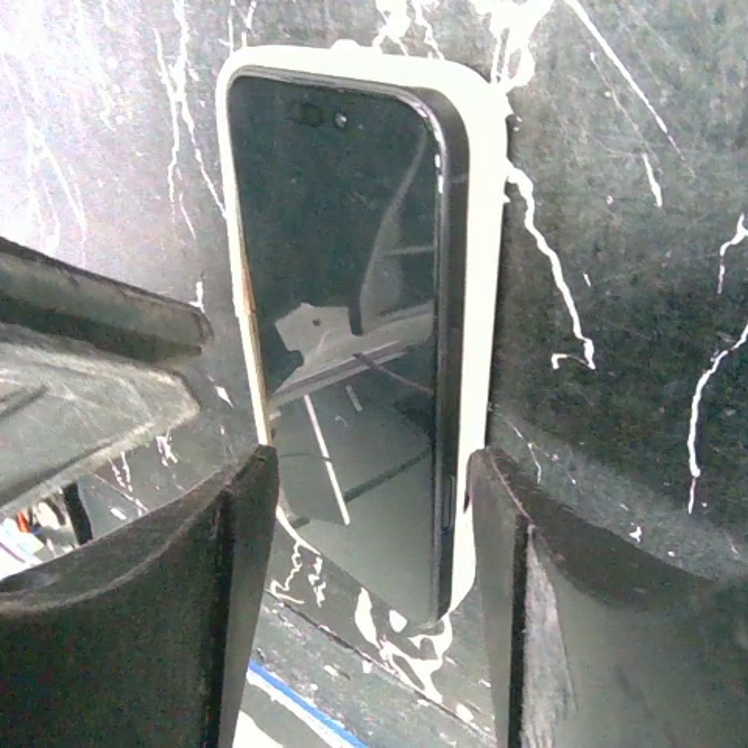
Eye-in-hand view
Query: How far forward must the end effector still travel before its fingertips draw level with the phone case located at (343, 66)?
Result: Approximately 2.3 inches.
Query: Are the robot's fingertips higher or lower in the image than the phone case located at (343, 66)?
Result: Lower.
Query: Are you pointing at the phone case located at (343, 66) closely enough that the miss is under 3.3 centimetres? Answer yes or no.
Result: no
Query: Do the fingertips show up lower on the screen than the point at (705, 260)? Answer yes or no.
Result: Yes.
